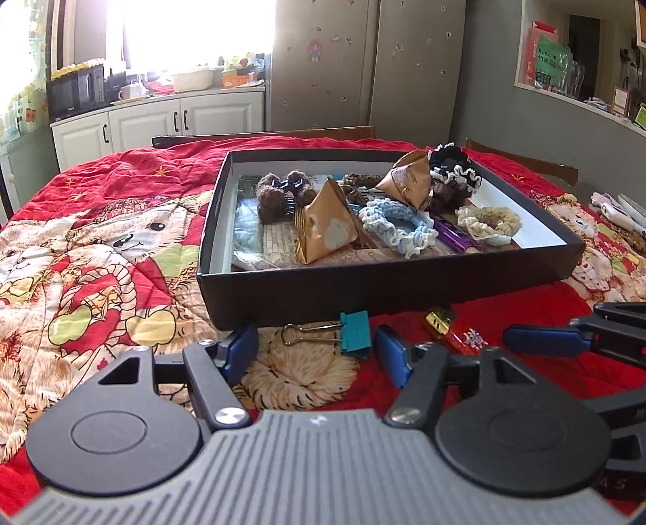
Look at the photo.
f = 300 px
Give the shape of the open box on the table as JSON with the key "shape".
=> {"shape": "rectangular"}
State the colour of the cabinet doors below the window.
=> The cabinet doors are white.
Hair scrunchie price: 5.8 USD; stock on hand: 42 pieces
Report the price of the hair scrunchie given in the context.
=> 5.8 USD
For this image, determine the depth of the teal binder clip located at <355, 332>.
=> Depth: 160 millimeters.
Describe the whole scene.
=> A table covered with a red patterned cloth holds an open box filled with scrunchies, gold wrapped items and other small objects. A binder clip and a few small items lie in front of the box, near the black and grey gripper. Behind the table are kitchen cabinets, a bright window and a large grey appliance.
